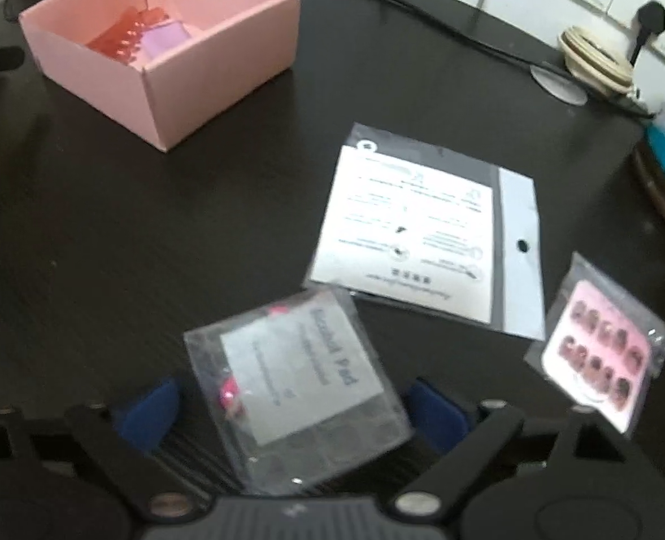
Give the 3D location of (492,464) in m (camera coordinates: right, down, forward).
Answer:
(0.032, 0.037, 0.070)

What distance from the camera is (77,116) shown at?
22.3 centimetres

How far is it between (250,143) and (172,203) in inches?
2.23

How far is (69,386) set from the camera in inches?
5.70

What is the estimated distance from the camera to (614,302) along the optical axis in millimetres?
194

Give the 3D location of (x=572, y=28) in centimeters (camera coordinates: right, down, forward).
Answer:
(24.0, -23.5, 30.8)

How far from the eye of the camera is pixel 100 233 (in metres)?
0.18

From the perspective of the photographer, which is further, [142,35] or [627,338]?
[142,35]

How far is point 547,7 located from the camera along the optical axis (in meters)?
0.33

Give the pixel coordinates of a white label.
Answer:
(307, 395)

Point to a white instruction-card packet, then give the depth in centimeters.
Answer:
[425,232], 20.0 centimeters

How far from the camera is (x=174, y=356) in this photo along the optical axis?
158 millimetres

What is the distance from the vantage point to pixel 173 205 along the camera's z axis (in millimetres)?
194

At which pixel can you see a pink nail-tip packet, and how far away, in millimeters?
(600,345), 182 millimeters

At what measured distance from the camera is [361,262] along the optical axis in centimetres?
18.7

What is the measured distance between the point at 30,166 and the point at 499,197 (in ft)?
0.91

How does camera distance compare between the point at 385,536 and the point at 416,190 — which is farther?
the point at 416,190

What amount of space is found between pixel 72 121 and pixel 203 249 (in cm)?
14.4

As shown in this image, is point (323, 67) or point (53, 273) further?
point (323, 67)

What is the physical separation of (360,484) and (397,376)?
0.152ft
